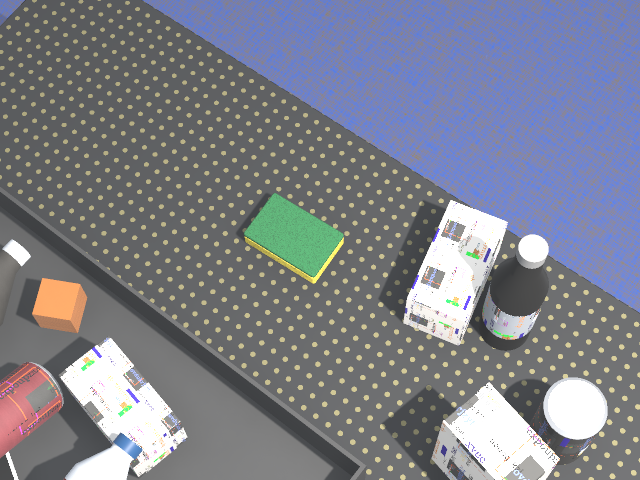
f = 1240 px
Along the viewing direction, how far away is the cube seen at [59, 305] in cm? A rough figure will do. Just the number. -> 140
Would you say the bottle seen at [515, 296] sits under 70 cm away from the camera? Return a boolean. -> false
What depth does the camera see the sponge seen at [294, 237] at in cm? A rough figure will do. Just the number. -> 146
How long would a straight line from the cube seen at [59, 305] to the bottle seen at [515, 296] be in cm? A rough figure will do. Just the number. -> 51
